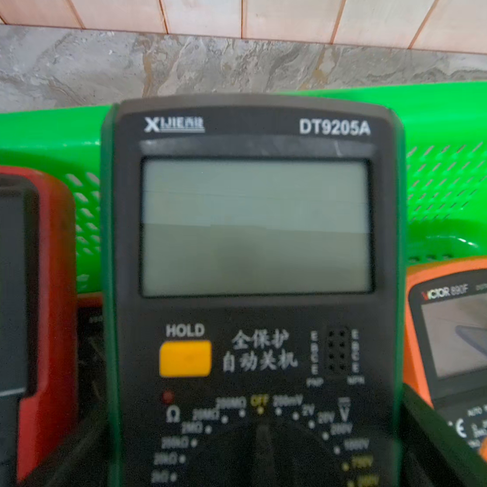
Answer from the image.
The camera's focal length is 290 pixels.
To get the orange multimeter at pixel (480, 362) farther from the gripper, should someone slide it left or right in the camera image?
Right.

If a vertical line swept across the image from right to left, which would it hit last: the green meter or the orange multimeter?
The green meter.

